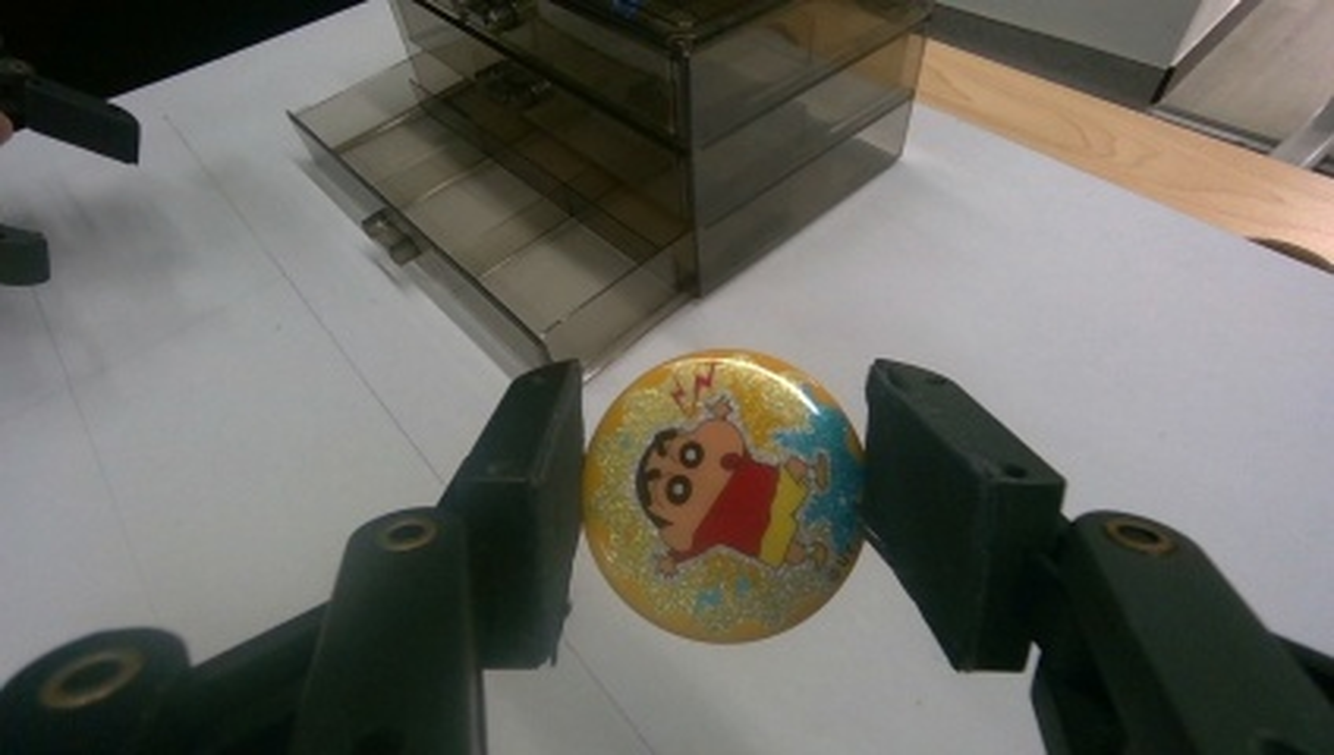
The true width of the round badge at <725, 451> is 1.4 inches.
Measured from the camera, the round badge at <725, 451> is 3.4 inches away.
